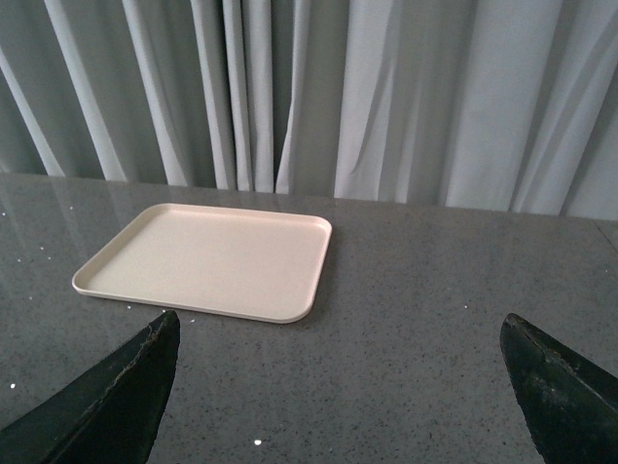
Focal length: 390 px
Depth of pixel (424,431) from the viewer?
(A) 13 inches
(B) 6 inches
(C) 9 inches
A
Could you estimate how far pixel (547,316) is from the camera?
(A) 24 inches
(B) 17 inches
B
Depth reading at pixel (580,17)?
(A) 10 inches
(B) 18 inches
B
If I'm looking through this camera, how far away is pixel (392,238)?
(A) 23 inches
(B) 13 inches
(C) 4 inches
(D) 7 inches
A
Could you figure out which of pixel (538,271) and pixel (181,183) is farther away?
(A) pixel (181,183)
(B) pixel (538,271)
A
How far from the camera would you say pixel (40,298) is?
(A) 72 inches
(B) 36 inches
(C) 18 inches
C
